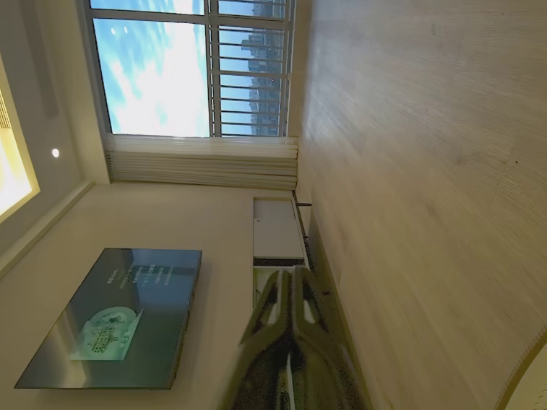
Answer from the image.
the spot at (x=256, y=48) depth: 12.8 ft
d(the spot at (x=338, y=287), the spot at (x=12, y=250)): 8.1 ft
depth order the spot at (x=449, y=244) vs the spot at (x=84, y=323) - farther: the spot at (x=84, y=323)
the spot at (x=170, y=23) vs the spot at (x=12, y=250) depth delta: 3.5 ft
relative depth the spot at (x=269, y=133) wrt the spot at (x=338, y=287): 6.8 ft
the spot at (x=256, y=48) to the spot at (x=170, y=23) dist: 3.0 ft
